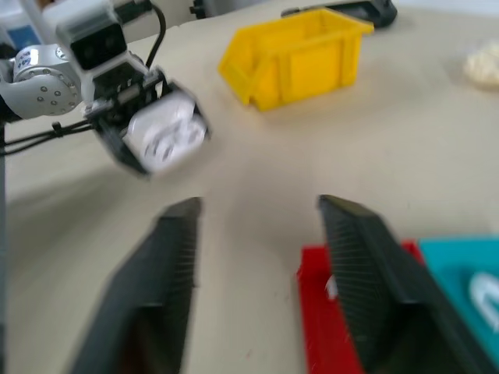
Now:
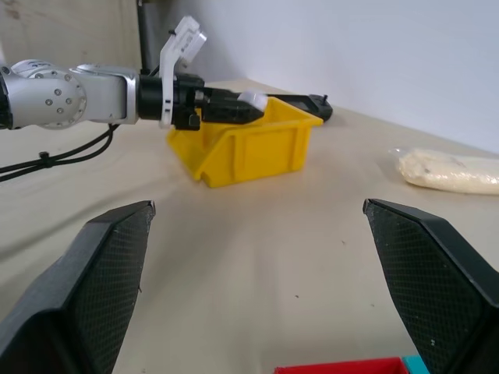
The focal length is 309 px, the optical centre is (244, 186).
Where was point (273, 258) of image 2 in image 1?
[316, 171]
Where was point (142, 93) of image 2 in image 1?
moved
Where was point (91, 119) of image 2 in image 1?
moved
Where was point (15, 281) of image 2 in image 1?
[110, 199]
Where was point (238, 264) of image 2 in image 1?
[284, 178]
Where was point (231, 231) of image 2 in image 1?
[278, 149]
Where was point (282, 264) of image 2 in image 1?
[325, 176]
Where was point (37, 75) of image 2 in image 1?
moved
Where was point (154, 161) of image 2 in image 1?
[208, 92]
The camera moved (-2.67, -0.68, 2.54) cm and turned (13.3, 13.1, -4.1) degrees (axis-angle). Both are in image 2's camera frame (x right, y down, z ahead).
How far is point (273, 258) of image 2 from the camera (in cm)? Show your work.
Same point in image 1: (316, 171)
Lens distortion: small
Corrected for the turn = (316, 171) rotated by (-13.3, -13.1, 4.1) degrees = (243, 246)
Disparity in x = 243 − 273 = -30 px
Pixels from centre = 243 − 244 = -1 px
Depth = (focal length × move right − pixels from centre × move ahead) / disparity = (309 × (-2.67) − (-1) × 2.54) / (-30) = (-825.03 − (-2.54)) / (-30) = -822.49 / (-30) = 27.4 cm
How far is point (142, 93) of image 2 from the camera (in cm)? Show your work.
Same point in image 1: it moved, so can't triangulate
Depth by eye ≈ 31.1 cm
